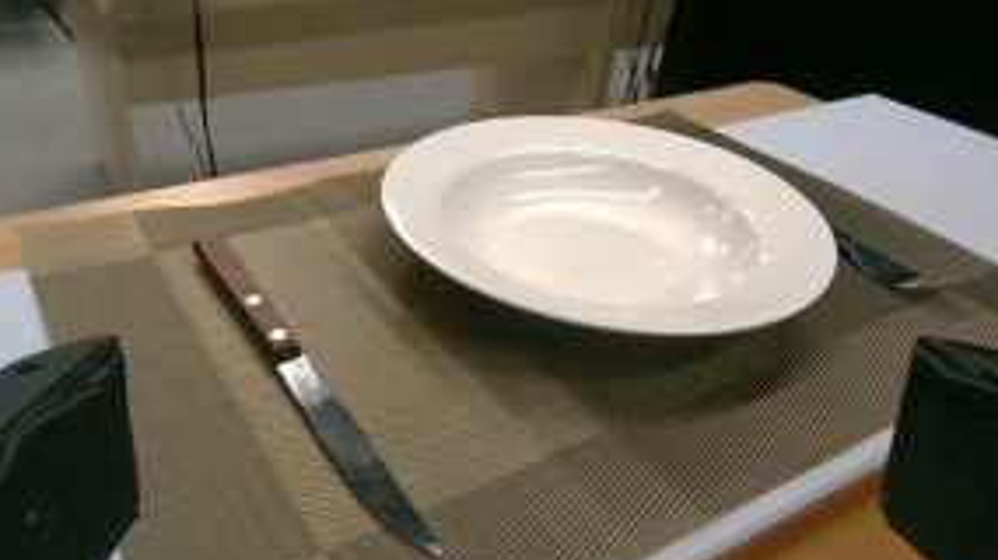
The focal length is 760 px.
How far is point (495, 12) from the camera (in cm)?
170.8
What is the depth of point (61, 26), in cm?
289.5
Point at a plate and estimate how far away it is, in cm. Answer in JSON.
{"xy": [621, 229], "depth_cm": 40.6}
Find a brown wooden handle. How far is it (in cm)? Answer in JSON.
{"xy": [222, 267], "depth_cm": 35.2}
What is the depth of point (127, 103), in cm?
145.4
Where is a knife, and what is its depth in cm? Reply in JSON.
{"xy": [379, 491], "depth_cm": 26.1}
